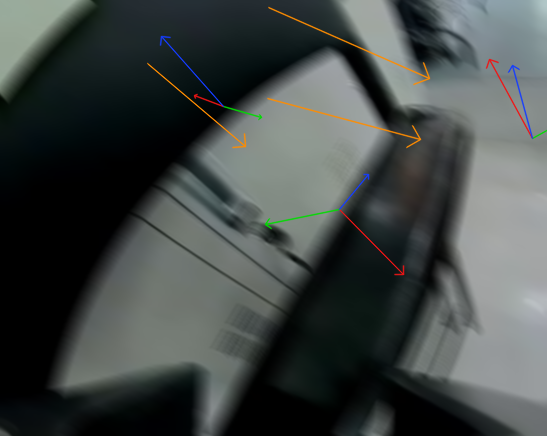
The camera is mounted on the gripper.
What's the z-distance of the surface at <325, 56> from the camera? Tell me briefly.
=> It's roughly 31.6cm from the lens.
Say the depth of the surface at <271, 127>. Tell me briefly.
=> Somewhere near 27.6cm.
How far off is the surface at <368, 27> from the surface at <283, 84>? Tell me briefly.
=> About 24.8cm apart.
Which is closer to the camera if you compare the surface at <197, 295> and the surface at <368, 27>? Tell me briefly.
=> The surface at <197, 295> sits closer.
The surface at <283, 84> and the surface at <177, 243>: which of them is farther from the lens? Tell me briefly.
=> The surface at <283, 84> is deeper.
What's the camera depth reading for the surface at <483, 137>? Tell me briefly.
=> I'd say 90.1cm.
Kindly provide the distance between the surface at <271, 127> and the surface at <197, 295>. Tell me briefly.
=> About 19.8cm apart.
